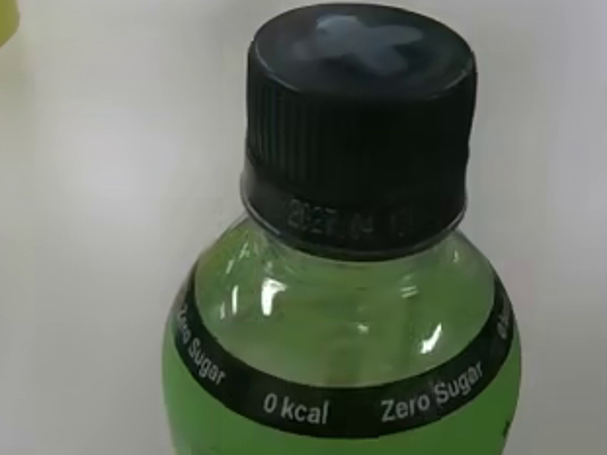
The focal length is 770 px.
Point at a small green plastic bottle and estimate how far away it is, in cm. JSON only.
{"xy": [340, 403], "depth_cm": 11.1}
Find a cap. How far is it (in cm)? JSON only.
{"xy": [350, 133], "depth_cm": 9.2}
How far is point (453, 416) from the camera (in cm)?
11.7
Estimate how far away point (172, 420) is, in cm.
12.9
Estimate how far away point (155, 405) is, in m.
0.319
